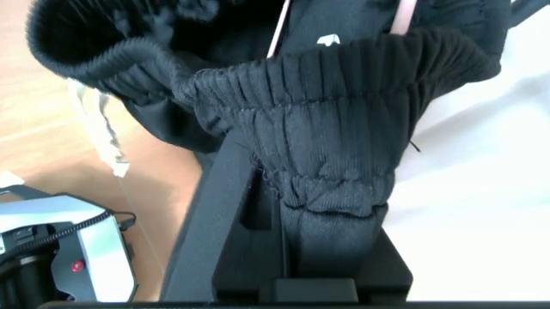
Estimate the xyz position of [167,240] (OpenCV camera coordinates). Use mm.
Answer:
(-420, 332, 1088)

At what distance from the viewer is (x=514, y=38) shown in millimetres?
571

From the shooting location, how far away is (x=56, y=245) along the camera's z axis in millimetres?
782

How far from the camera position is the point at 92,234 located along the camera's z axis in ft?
2.668

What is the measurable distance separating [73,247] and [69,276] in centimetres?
7.9

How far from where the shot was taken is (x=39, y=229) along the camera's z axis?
774 millimetres

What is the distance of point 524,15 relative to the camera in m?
0.553

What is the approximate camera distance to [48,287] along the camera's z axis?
0.750m

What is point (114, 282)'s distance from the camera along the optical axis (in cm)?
80.4

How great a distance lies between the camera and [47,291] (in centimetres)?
74.7

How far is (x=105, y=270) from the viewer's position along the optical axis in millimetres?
802

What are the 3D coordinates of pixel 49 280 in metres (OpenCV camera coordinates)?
(-0.620, 0.342, 0.756)

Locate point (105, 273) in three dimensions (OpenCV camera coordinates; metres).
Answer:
(-0.492, 0.341, 0.801)
